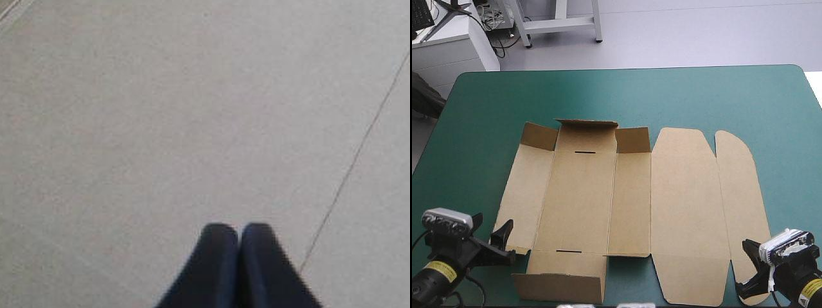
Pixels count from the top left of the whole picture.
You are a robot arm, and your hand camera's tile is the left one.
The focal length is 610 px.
Question: Check whether the distance from the camera to the lid at (207, 59) is below 0.57 m. Answer yes or no.
Answer: yes

Question: Need depth of the surface at (298, 189) from the camera. Report lengths in m.
Answer: around 0.266 m

Question: Tell me how far it is between the surface at (353, 174) and the lid at (207, 59). Report lengths in m.
Answer: around 0.089 m

Question: How far does the camera sit from the surface at (384, 123)? Report lengths in m.
Answer: around 0.281 m

Question: Estimate the camera's range to the surface at (261, 177). Report lengths in m.
Answer: around 0.269 m

